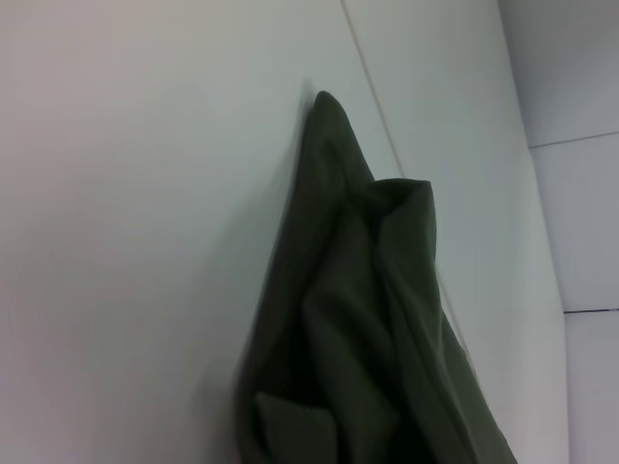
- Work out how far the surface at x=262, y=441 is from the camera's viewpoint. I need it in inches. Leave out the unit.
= 7.1
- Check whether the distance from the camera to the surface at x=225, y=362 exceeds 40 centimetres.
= No.
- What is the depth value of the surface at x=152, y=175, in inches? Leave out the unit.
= 6.2
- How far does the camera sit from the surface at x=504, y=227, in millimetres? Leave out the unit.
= 654
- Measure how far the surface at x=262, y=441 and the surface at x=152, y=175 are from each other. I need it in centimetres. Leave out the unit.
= 8.6
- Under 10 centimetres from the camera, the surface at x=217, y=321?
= No.
